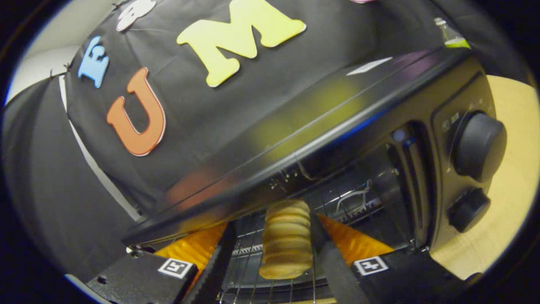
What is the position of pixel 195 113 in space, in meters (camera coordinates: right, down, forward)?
(-0.213, -0.127, 0.491)

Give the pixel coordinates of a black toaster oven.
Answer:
[303,126]

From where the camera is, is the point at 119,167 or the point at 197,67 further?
the point at 119,167

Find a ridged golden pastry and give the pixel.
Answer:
(286,240)

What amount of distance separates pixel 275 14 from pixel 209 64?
0.262 m

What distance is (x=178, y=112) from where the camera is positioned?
1.633 ft

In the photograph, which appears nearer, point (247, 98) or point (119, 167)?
point (247, 98)

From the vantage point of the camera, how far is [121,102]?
1.714ft

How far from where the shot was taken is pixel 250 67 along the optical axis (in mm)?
439

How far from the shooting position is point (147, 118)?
520 mm

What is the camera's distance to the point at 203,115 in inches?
19.22

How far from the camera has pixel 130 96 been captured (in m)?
0.514

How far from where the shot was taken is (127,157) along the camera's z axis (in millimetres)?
568

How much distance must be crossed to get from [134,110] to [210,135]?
1.126 ft

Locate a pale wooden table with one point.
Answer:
(516, 167)

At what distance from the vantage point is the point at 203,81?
1.535 ft

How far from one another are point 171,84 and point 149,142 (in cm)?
23.4

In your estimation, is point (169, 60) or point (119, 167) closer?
point (169, 60)

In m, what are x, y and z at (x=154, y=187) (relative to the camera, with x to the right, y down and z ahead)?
(-0.429, 0.150, 0.583)

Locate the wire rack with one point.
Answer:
[292,294]

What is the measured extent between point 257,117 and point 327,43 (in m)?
0.294
